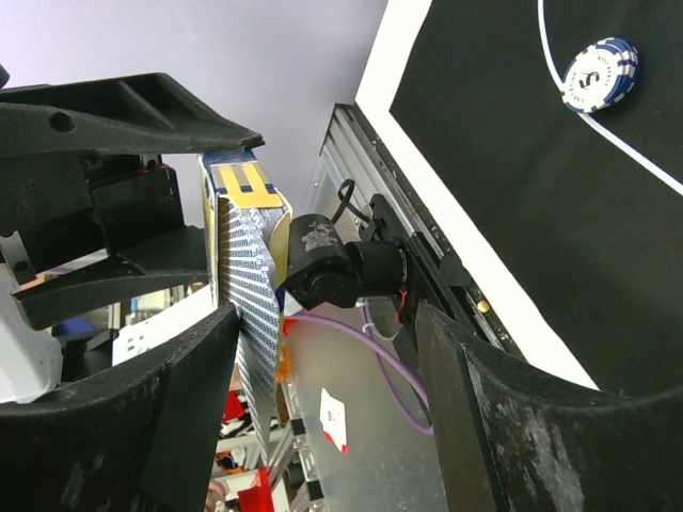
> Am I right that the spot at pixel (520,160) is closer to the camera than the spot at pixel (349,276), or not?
yes
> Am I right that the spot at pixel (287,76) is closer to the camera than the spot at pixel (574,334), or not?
no
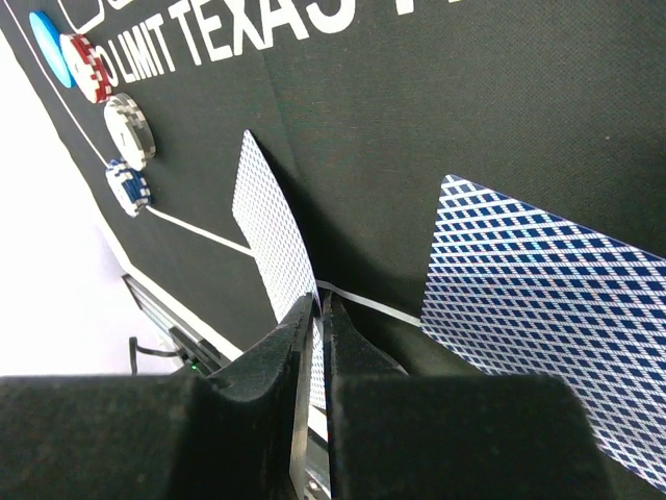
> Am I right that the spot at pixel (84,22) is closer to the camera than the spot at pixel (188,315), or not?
yes
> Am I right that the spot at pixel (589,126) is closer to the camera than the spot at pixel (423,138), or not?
yes
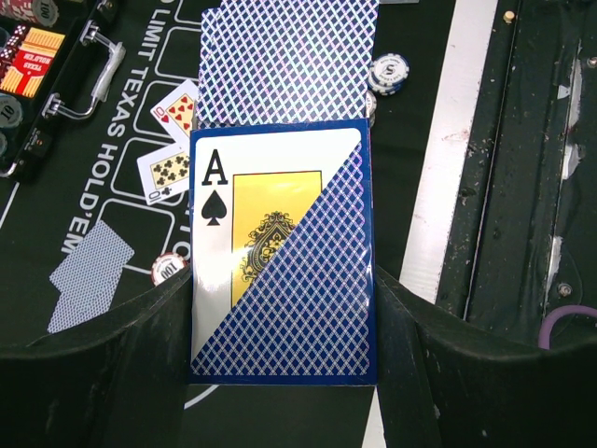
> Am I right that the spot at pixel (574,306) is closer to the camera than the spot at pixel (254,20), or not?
no
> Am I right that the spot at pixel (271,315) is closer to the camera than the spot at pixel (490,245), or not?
yes
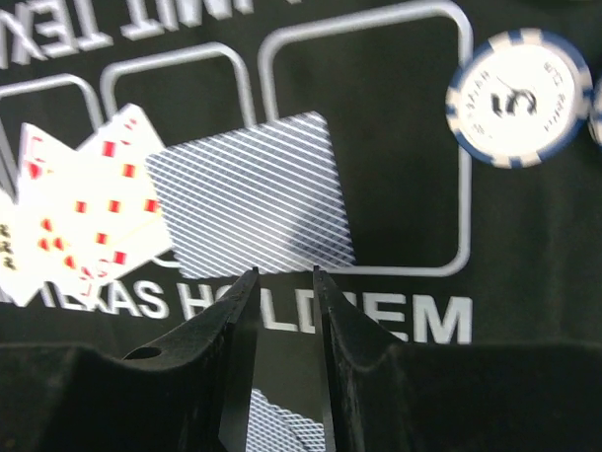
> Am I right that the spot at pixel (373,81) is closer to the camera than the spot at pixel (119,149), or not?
yes
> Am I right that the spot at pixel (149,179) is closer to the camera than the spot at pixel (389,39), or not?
no
